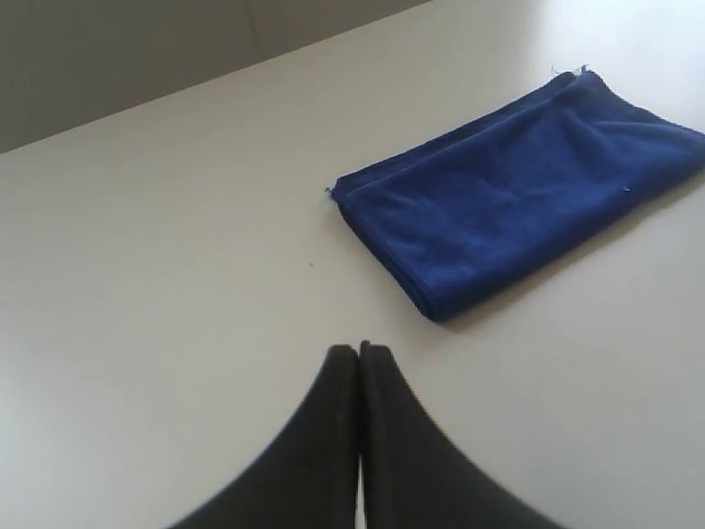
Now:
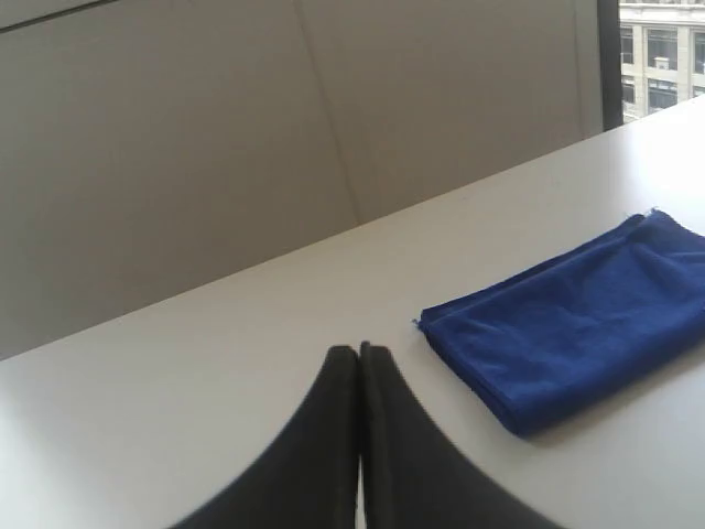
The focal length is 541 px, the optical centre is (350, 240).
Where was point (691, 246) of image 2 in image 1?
[617, 114]
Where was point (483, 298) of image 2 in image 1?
[402, 164]
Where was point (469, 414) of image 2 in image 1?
[384, 297]
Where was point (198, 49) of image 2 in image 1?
out of view
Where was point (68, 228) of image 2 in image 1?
out of view
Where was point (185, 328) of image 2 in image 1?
[59, 185]
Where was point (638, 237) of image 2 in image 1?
[565, 100]
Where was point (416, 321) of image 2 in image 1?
[330, 189]
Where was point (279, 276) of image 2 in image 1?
[170, 122]
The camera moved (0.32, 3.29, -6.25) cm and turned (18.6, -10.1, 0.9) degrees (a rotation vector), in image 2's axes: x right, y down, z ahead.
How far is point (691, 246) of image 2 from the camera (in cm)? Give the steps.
Same point in image 1: (617, 114)
Lens distortion: small
With the camera's turn undone = (617, 114) rotated by (-18.6, 10.1, -0.9) degrees = (739, 283)
Shift in x = 739 - 691 = 48 px
Pixels from centre = 739 - 350 = 389 px
Depth = (focal length × move right - pixels from centre × move ahead) / shift = (541 × 0.32 - 389 × (-6.25)) / 48 = (173.12 - (-2431.25)) / 48 = 2604.37 / 48 = 54.3 cm
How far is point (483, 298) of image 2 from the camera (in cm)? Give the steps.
Same point in image 1: (402, 164)
Lens distortion: small
With the camera's turn undone = (402, 164) rotated by (-18.6, 10.1, -0.9) degrees = (503, 341)
Shift in y = 341 - 298 = 43 px
Pixels from centre = 341 - 240 = 101 px
Depth = (focal length × move down - pixels from centre × move ahead) / shift = (541 × 3.29 - 101 × (-6.25)) / 43 = (1779.89 - (-631.25)) / 43 = 2411.14 / 43 = 56.1 cm
